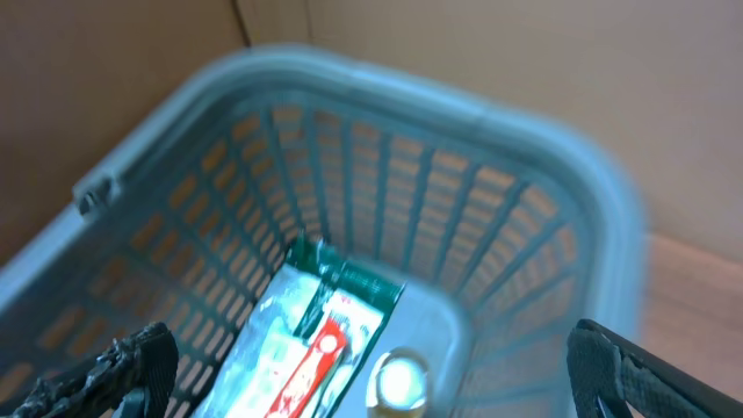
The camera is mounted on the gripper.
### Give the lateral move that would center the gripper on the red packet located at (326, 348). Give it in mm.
Roughly 44 mm to the left.

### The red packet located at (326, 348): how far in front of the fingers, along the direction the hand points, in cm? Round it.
About 20 cm, forward only.

